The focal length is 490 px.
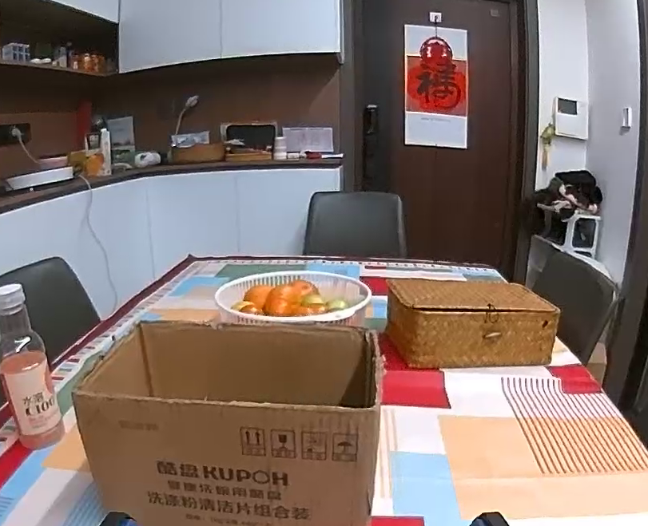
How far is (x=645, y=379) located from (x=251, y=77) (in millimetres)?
2330

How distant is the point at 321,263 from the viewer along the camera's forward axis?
1.323m

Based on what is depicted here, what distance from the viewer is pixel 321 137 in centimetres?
238.3

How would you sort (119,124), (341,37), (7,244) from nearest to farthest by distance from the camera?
(7,244), (341,37), (119,124)

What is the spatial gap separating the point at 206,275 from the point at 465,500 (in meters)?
0.932

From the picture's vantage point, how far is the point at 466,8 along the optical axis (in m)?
2.372

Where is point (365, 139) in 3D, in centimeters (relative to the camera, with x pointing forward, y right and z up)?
(258.7, 22.1, 67.1)

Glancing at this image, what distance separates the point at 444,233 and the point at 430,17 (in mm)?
1222

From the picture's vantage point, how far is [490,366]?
2.364 feet

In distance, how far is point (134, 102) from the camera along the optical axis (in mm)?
2419

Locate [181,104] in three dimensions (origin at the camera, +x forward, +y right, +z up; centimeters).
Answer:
(241.2, -71.3, 85.7)

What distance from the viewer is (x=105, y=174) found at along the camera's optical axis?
1.933 metres

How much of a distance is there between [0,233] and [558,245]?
7.354ft

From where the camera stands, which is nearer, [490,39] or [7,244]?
[7,244]

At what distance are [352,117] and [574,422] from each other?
2.074 m

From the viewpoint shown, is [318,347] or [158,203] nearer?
[318,347]

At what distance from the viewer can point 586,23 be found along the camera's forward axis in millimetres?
2155

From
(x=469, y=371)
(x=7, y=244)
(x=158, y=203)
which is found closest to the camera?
(x=469, y=371)

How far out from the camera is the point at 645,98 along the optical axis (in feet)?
5.424

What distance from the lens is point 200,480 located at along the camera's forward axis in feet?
1.105

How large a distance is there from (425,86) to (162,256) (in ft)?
5.272

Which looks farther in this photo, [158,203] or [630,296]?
[158,203]

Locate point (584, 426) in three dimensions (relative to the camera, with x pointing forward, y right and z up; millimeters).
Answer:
(550, 342, -193)
